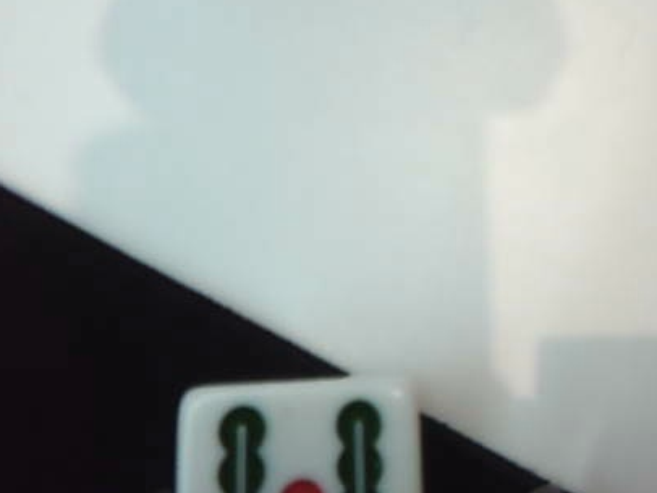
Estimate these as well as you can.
Q: Looking at this photo, what's the depth of the spot at (429, 191)? Answer in a sentence.
A: The z-distance from the camera to the spot at (429, 191) is 131 mm.
Q: How far away from the viewer does the spot at (335, 259) sit? Answer in a sentence.
A: The camera sees the spot at (335, 259) at a depth of 129 mm.
Q: please estimate depth for the spot at (99, 412)
Answer in a sentence.
A: The distance from the camera to the spot at (99, 412) comes out to 123 mm.
